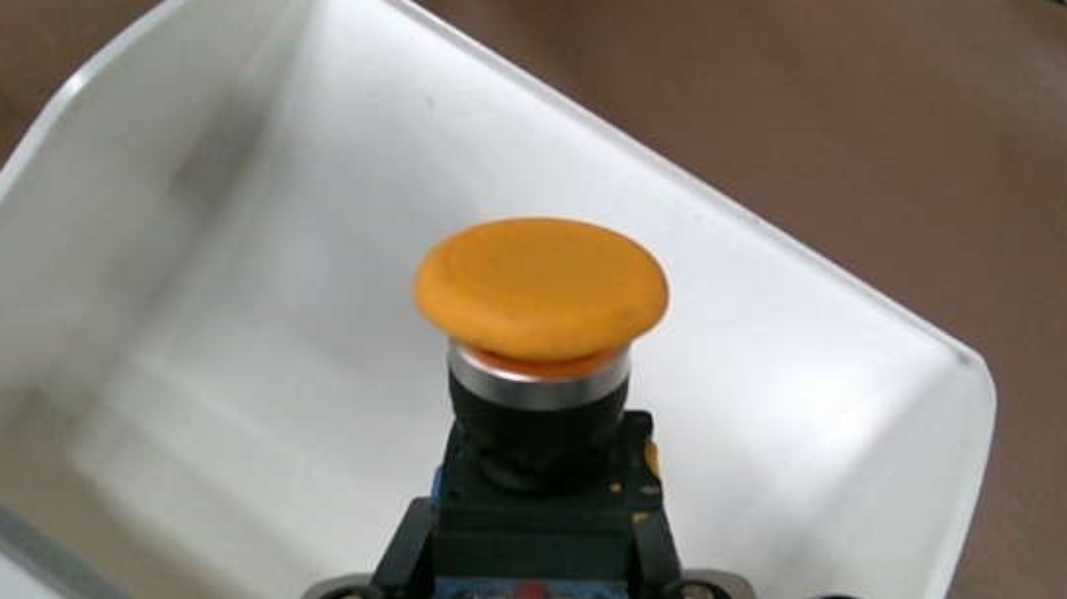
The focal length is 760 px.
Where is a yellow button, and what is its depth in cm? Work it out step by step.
Position in the image: (517, 287)
Edges: (416, 290), (666, 290)
Size in the image = 666 - 416 = 250 px
Physical size ~ 3.8 cm
Distance = focal length * physical size / size in the image = 760 * 3.8 / 250 = 11.6 cm
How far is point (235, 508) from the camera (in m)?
0.241
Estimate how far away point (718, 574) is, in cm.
12.3
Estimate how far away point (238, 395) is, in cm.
24.5
